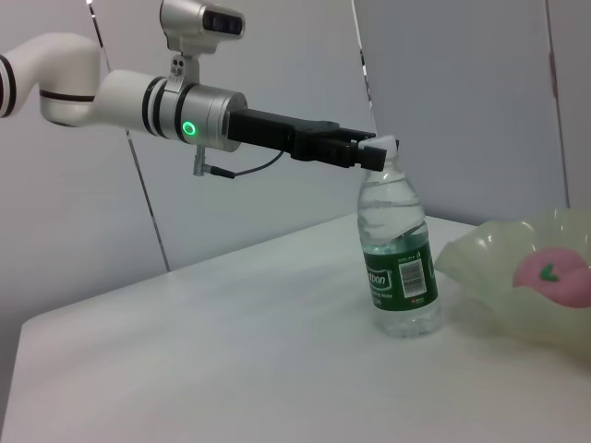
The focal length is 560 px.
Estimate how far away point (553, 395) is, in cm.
37.8
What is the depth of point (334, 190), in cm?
96.9
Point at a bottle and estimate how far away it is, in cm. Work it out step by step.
Location: (391, 214)
Opposite edges: (375, 138), (413, 336)
Apparent size = sqrt((413 - 375)**2 + (336 - 138)**2) = 202 px
Actual size ~ 17.7 cm
Distance from the camera = focal length * actual size / apparent size = 560 * 17.7 / 202 = 49.1 cm
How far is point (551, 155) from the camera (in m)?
0.633
